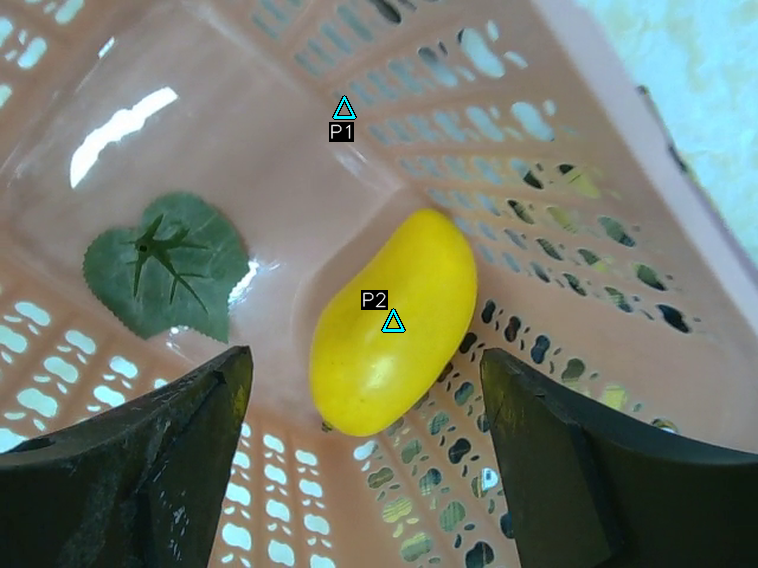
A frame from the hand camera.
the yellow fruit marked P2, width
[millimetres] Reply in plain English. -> roughly 66 millimetres
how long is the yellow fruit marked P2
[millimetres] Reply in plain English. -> It's 114 millimetres long.
